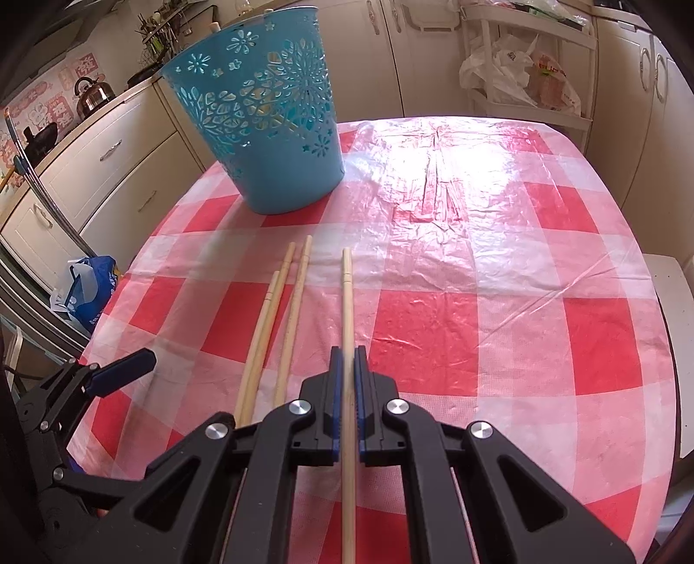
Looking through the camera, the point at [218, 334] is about 15.9 cm away.
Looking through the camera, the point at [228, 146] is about 15.8 cm away.
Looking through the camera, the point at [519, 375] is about 10.3 cm away.
